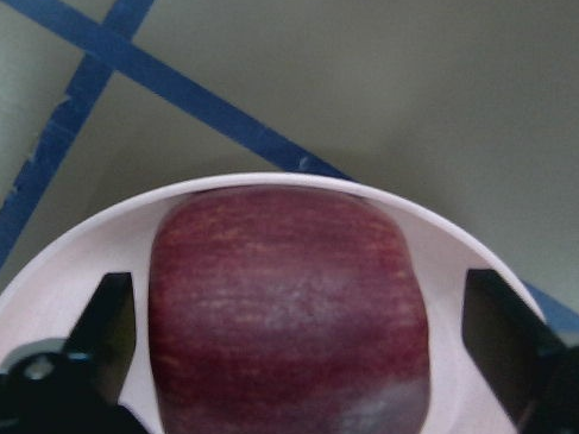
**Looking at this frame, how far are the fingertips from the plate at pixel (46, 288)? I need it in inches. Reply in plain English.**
Measured at the fingertips, my distance to the plate at pixel (46, 288) is 3.0 inches.

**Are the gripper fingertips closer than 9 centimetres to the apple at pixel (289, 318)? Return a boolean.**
true

